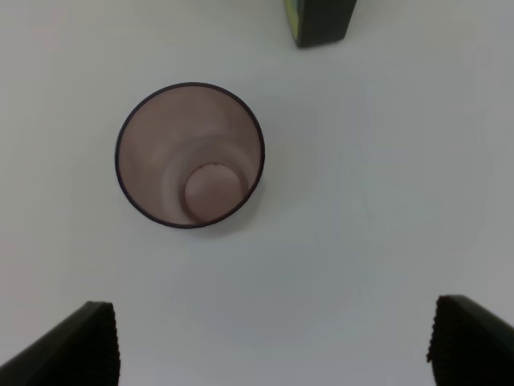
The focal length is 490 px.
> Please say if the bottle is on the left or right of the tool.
The bottle lies to the gripper's right.
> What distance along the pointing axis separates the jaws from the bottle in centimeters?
The axial distance from the jaws to the bottle is 21.3 cm.
